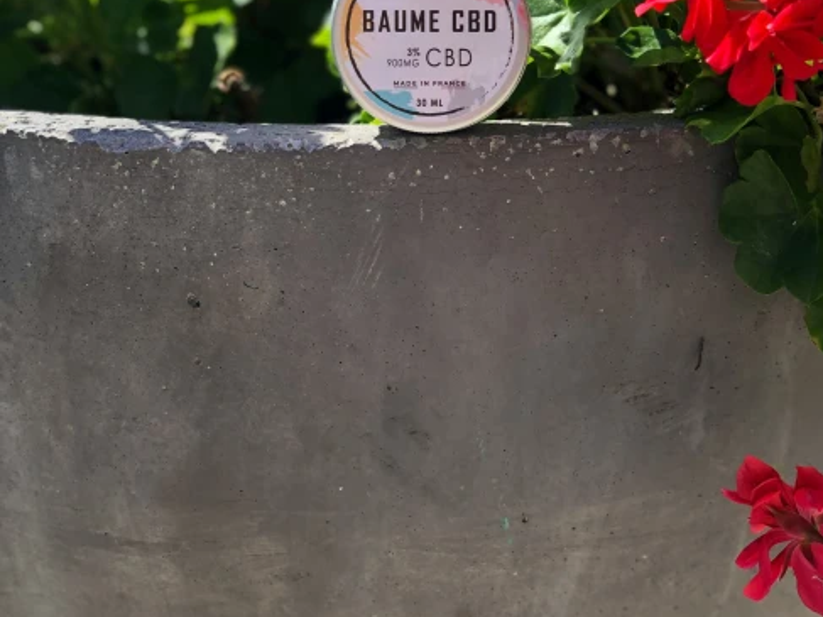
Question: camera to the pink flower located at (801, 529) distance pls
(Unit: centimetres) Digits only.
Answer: 59.2

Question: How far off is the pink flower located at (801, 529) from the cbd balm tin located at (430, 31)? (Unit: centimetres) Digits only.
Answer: 16.5

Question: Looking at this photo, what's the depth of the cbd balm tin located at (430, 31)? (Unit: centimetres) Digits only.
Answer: 60.6

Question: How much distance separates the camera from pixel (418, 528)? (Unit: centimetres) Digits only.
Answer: 61.7

